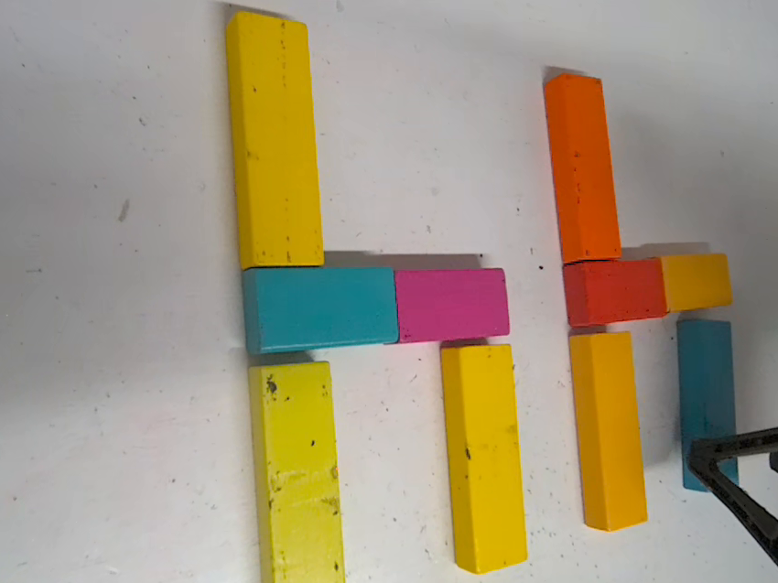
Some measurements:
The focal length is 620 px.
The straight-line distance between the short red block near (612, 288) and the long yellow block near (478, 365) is four inches.
